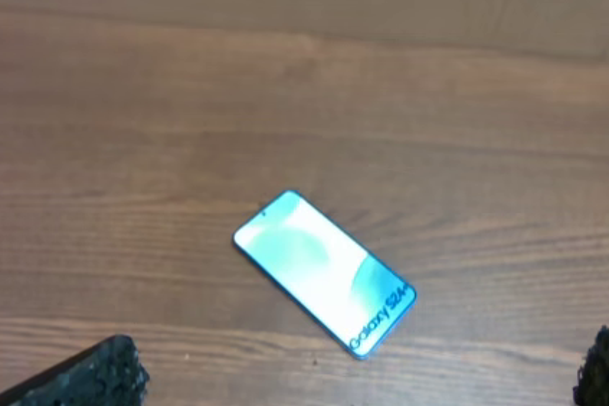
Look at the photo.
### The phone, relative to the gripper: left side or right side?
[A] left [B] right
A

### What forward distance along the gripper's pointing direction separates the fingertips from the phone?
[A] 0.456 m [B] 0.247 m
B

